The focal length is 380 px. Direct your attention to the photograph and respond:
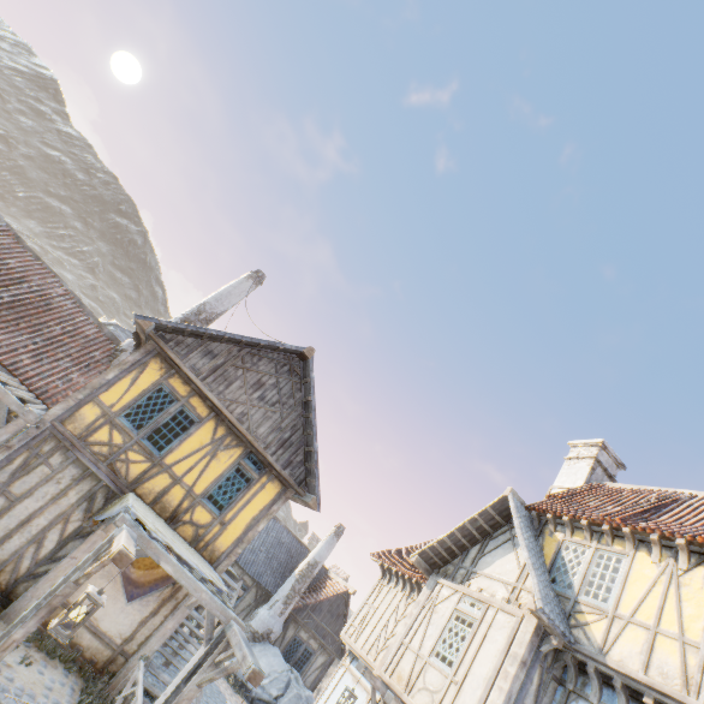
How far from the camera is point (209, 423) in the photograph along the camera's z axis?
10762mm

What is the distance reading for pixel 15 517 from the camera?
8584 mm

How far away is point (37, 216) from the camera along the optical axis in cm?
8026

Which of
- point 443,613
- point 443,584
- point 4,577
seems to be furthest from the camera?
point 443,584

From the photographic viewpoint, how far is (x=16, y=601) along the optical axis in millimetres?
8099

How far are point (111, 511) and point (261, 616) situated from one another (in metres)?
14.7

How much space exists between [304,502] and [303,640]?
14.8m

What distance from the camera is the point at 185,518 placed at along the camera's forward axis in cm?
1004

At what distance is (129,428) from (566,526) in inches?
465

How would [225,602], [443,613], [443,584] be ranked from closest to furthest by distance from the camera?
[225,602]
[443,613]
[443,584]

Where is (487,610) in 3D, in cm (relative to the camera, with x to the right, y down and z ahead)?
(340, 654, 940)

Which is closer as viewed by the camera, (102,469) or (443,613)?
(102,469)

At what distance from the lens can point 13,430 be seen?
29.1 feet

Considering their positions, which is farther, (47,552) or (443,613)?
(443,613)

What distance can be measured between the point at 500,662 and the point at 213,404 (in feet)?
30.4

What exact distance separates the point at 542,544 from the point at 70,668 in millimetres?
11539

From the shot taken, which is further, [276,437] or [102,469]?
[276,437]

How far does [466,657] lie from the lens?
8.79m

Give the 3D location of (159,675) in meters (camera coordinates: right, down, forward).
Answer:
(-4.69, 7.92, 9.27)

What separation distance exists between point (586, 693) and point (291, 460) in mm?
8512

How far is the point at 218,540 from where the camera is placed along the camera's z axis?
10284 millimetres

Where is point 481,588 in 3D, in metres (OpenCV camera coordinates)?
(3.55, 6.52, 10.30)

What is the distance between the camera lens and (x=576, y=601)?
8609mm
